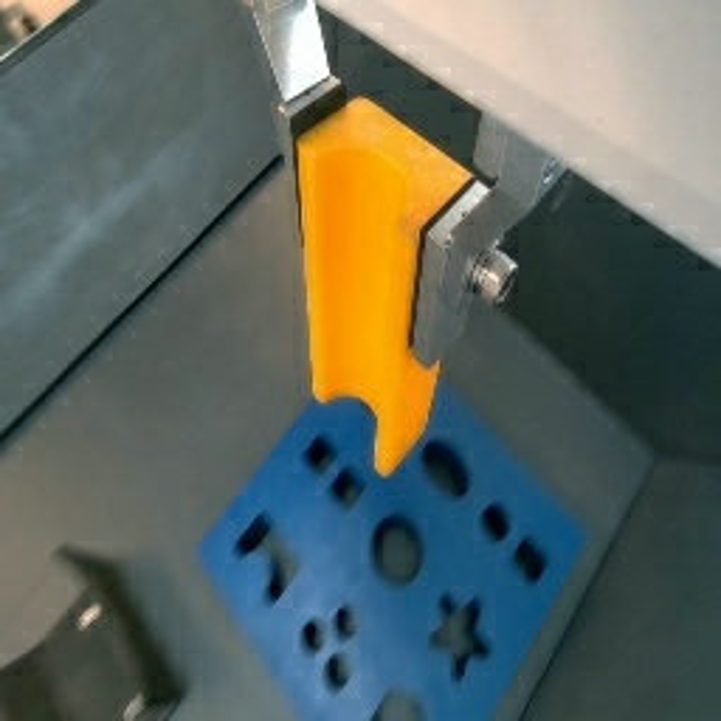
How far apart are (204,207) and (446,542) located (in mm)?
395

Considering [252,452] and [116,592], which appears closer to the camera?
[116,592]

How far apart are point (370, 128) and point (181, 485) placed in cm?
37.9

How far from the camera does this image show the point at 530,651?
366 mm

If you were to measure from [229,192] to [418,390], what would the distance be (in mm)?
444

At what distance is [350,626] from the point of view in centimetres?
35.7

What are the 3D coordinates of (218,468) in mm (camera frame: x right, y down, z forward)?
(-134, 82, 439)

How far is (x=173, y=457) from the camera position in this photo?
0.445 metres

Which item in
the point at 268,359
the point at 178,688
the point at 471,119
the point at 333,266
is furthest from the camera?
the point at 268,359

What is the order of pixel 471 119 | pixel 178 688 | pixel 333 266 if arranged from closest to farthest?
1. pixel 333 266
2. pixel 178 688
3. pixel 471 119

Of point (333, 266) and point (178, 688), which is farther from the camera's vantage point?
point (178, 688)

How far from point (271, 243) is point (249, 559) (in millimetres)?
282

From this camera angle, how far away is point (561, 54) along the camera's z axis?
6.5 cm

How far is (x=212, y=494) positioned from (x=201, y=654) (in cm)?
10.7

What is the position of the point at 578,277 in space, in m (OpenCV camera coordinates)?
(0.206, -0.057, 0.397)

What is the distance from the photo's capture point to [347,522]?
0.365 metres

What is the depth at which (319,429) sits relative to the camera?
1.290 ft

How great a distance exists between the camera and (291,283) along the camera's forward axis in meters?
0.505

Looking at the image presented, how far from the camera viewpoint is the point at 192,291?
1.674 ft

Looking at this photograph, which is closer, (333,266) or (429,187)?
(429,187)

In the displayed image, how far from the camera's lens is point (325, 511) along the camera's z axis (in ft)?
1.211

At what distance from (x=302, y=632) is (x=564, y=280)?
327 mm

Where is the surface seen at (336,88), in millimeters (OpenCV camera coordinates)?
(-5, -62, 133)
